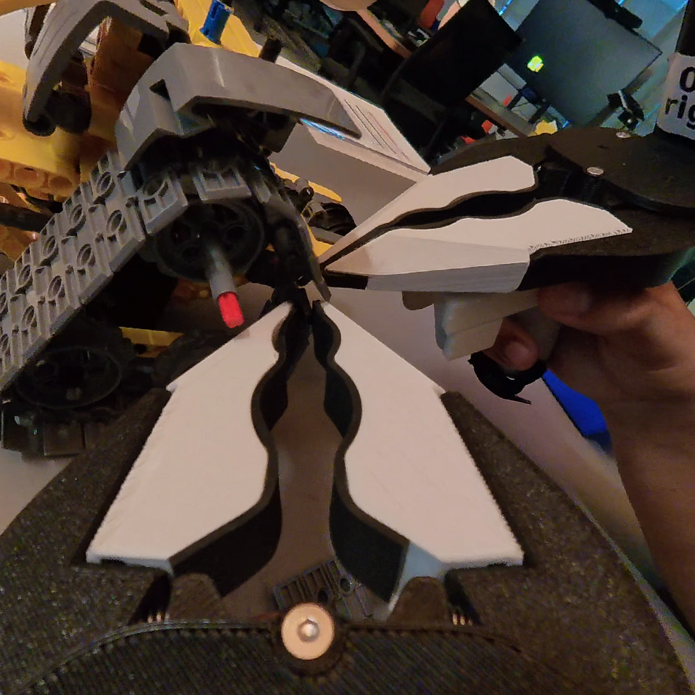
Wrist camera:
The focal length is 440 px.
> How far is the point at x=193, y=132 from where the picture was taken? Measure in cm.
It's about 9.5 centimetres away.
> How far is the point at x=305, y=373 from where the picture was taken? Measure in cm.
It's about 24.5 centimetres away.
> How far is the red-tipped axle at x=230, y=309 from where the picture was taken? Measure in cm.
It's about 10.7 centimetres away.
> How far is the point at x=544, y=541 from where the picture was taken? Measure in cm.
It's about 6.9 centimetres away.
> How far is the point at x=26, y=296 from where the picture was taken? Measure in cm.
It's about 11.8 centimetres away.
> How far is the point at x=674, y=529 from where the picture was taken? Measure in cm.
It's about 24.4 centimetres away.
